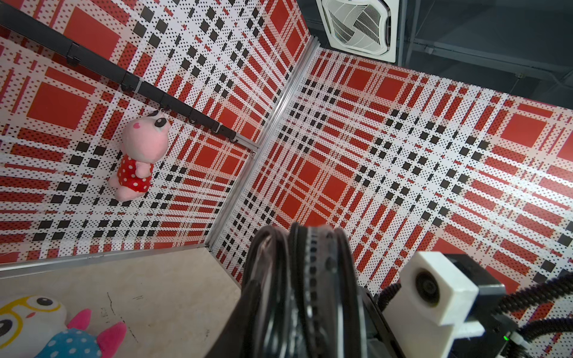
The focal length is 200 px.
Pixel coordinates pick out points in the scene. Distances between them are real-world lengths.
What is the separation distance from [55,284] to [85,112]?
36.1 cm

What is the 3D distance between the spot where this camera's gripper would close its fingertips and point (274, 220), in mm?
729

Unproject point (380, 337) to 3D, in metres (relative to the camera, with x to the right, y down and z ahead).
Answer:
(0.070, 0.114, 0.153)

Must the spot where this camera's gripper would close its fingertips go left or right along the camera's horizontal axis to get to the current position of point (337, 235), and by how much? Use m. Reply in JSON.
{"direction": "right", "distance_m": 0.020}

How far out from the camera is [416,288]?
5.44 inches

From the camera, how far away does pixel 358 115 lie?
0.73 meters

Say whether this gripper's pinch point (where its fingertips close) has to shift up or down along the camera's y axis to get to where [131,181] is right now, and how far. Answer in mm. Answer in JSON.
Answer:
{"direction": "up", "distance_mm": 40}

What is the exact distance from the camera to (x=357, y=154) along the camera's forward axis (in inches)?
27.76

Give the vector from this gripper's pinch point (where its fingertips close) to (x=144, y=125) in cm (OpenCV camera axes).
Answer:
(-32.3, -15.8, 35.3)

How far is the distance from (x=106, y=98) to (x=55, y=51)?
0.12 m

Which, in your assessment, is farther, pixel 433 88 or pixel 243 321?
pixel 433 88

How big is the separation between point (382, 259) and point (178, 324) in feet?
1.93

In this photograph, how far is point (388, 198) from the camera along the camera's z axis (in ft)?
2.10

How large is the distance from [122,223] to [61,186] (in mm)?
186

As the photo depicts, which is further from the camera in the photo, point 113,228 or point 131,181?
point 113,228

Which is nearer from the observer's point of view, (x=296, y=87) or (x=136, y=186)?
(x=136, y=186)

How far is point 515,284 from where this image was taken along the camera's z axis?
488mm

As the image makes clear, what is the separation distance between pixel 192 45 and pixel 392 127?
2.070 ft

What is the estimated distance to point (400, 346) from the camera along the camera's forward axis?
15.6 cm

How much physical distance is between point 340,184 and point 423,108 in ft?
1.12

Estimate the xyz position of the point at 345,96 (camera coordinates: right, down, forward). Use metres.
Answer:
(0.211, -0.287, 0.763)

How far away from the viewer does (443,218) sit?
0.57 meters

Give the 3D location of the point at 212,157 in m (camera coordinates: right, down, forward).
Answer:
(-0.283, -0.069, 0.737)

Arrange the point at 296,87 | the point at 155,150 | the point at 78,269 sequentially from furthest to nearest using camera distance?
1. the point at 296,87
2. the point at 78,269
3. the point at 155,150

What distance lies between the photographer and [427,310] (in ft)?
0.42

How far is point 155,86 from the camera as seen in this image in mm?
497

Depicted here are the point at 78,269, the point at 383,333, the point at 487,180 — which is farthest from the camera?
the point at 487,180
